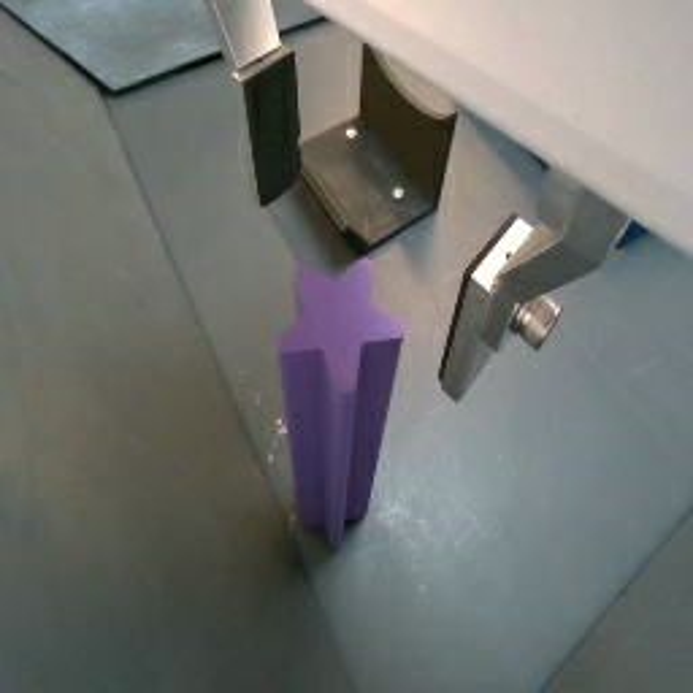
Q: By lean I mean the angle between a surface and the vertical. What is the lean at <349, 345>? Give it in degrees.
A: 89°
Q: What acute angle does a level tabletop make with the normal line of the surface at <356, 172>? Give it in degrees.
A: 89°
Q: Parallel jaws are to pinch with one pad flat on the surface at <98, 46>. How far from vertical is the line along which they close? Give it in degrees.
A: 43°
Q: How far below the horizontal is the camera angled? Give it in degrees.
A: 56°
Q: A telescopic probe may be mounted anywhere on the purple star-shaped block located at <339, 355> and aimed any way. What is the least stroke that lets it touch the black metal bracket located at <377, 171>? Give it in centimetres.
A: 14.2 cm
